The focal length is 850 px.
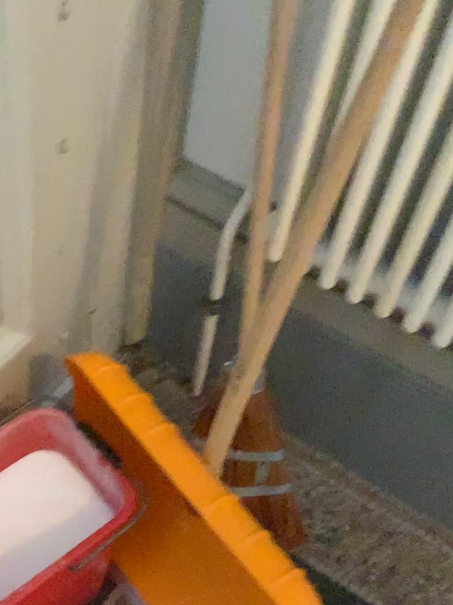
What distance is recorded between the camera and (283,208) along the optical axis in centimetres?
112

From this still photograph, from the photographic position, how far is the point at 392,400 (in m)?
1.44

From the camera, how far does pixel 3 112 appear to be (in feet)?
3.30

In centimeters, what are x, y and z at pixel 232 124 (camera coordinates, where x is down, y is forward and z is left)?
(-28, 137, -1)

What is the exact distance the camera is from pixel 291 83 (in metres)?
1.15

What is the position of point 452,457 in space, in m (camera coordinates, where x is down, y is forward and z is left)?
(0.26, 1.44, -0.38)

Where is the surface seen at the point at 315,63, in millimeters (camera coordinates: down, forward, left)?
(-303, 1110, -113)

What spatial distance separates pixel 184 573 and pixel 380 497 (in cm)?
43

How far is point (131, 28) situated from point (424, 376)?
2.28ft

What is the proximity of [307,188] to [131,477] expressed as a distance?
1.74 feet

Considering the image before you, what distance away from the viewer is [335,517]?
1.50 metres

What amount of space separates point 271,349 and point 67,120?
0.58m

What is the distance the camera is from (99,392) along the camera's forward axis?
1287 mm

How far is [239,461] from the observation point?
4.47 ft

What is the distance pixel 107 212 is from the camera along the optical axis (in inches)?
54.9

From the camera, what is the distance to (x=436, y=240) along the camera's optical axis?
1178 millimetres

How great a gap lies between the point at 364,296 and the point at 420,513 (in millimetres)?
451
